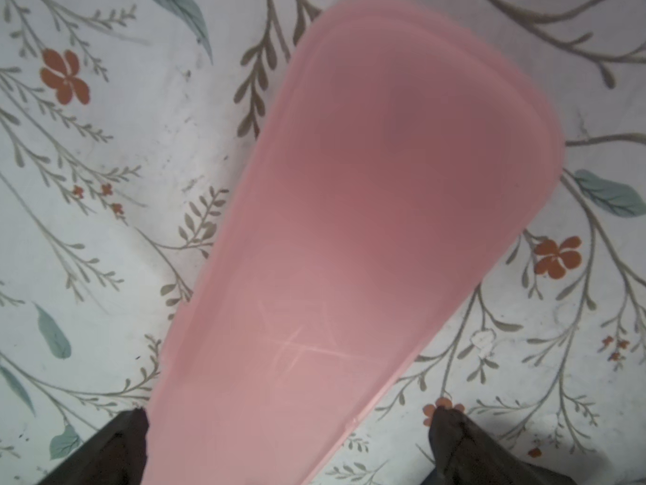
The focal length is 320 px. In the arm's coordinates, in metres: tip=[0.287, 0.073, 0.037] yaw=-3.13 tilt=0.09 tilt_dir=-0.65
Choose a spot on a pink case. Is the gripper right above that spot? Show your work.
Pink case: pixel (357, 213)
Spot straight below the gripper: (303, 365)
Offset right in the picture ≈ 0.017 m
Offset up in the picture ≈ 0.054 m
Picture right, in the arm's axes = (cos(yaw), sin(yaw)) = (cos(-3.13), sin(-3.13)) = (-1.000, -0.012)
Picture up, in the arm's axes = (-sin(yaw), cos(yaw)) = (0.012, -1.000)
Move = offset right * picture right + offset up * picture up = 0.017 * (-1.000, -0.012) + 0.054 * (0.012, -1.000) = (-0.016, -0.054) m
Target = tip + move = (0.287, 0.073) + (-0.016, -0.054) = (0.271, 0.019) m
Length of the move = sqrt((-0.016)^2 + (-0.054)^2) = 0.056 m
Lined up (within 0.02 m)? 0.056 >= 0.02, so no
